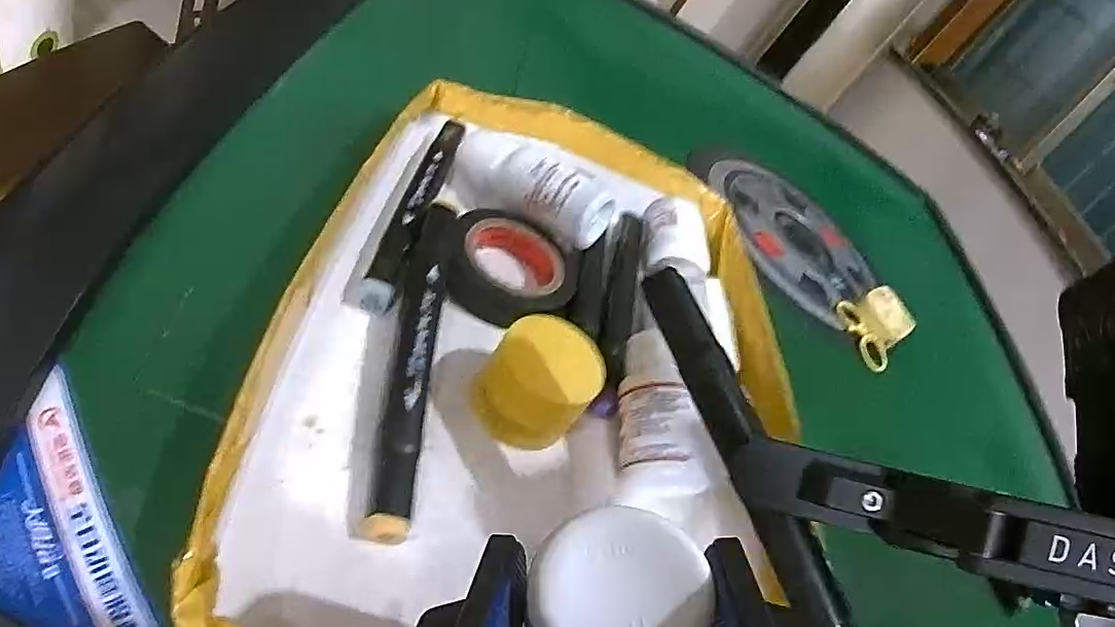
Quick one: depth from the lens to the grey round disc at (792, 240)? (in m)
0.489 meters
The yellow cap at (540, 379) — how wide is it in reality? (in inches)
1.5 inches
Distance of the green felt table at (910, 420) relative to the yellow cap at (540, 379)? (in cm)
32.7 centimeters
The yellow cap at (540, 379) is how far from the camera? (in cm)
21.5 centimeters
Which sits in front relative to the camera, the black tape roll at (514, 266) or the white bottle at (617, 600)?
the white bottle
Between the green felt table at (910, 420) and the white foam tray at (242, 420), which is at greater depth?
the green felt table
